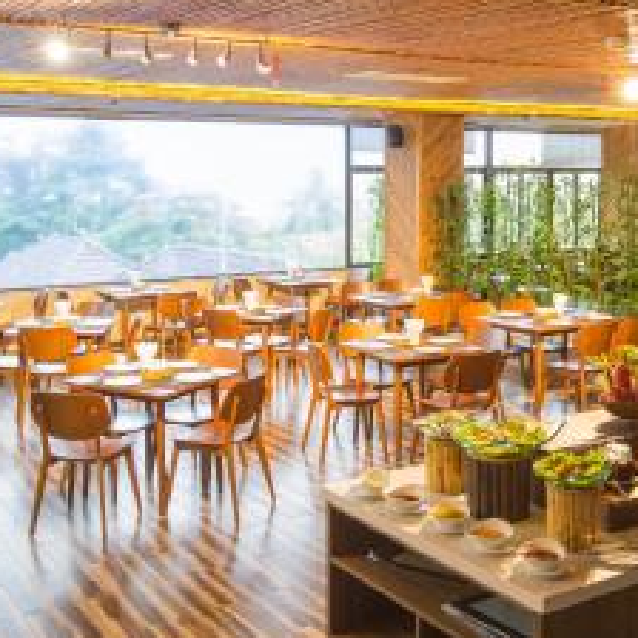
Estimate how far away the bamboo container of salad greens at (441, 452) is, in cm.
348.2
